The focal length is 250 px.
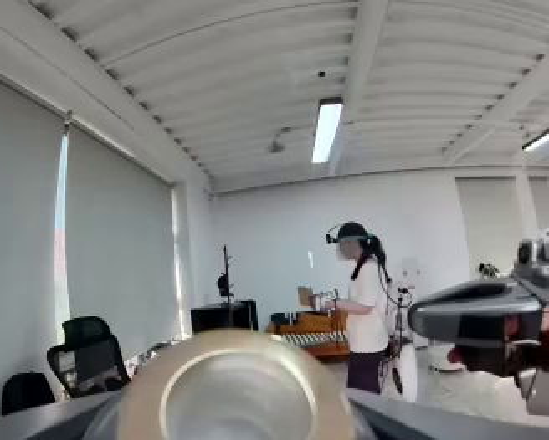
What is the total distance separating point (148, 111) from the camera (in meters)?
2.35

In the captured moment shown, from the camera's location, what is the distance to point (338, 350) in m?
3.15

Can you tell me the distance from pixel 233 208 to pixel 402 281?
301.5 centimetres

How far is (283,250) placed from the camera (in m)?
4.11

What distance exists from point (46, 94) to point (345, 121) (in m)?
2.75

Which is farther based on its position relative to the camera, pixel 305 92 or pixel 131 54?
pixel 305 92

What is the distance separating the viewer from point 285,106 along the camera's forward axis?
273.8 centimetres

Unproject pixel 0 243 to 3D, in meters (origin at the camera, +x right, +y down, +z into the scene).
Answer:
(-1.500, 0.054, 0.924)

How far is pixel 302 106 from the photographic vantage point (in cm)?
278.3

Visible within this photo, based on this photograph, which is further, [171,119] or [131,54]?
[171,119]

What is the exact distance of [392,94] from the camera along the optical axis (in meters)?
2.68

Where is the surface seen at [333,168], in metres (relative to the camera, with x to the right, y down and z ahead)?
(0.933, -0.821, 4.061)

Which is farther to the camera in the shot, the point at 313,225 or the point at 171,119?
the point at 313,225

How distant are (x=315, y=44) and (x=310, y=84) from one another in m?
0.50

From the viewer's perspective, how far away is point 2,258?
0.92 metres

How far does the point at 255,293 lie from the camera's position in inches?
156.00

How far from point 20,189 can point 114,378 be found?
4.458ft
